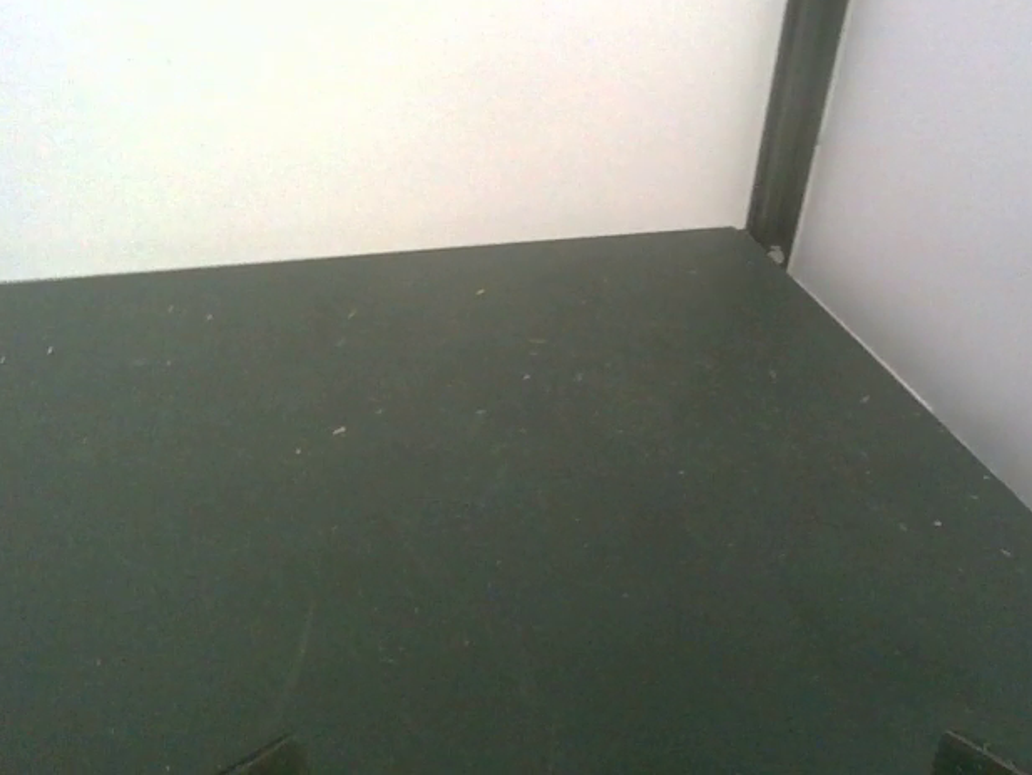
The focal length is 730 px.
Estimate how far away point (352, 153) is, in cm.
45.2
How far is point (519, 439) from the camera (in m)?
0.32
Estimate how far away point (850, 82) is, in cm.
46.7
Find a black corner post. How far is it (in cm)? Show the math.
Position in the image: (820, 20)
Edge pixels: (768, 108), (820, 118)
Apparent span = √((820 − 768)² + (118 − 108)²) = 53 px
True span ≈ 3.7 cm
Distance from the camera = focal length × true span ÷ apparent span = 730 × 3.7 ÷ 53 = 51.0 cm
